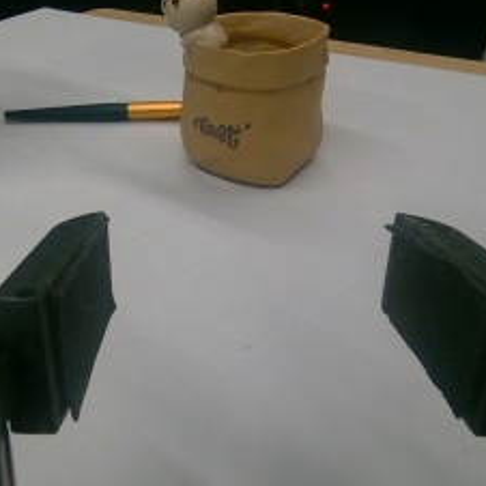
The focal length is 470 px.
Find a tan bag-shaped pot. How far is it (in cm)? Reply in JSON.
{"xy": [250, 117], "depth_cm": 24.0}
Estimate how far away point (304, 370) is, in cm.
17.1
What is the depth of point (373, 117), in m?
0.33
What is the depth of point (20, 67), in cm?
46.3
